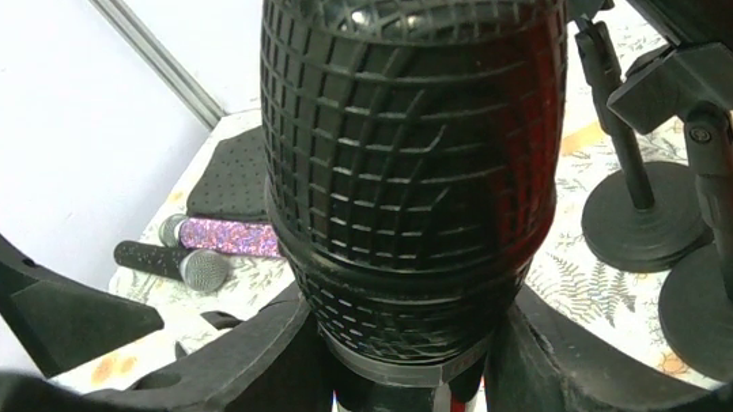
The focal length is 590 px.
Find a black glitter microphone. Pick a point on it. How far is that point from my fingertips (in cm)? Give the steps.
Where the fingertips would meet: pixel (409, 272), depth ≈ 14.9 cm
Black glitter microphone: pixel (416, 23), depth ≈ 5.8 cm
Ahead = object depth − fingertip depth = 5.8 − 14.9 = -9.1 cm
Right of the fingertips ≈ 0.1 cm
Down from the fingertips ≈ -3.6 cm
Total distance = √(ahead² + right² + down²) = √((-9.1)² + 0.1² + (-3.6)²) = 9.8 cm
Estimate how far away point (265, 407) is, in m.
0.074
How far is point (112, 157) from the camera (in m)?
0.918
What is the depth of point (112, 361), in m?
0.716
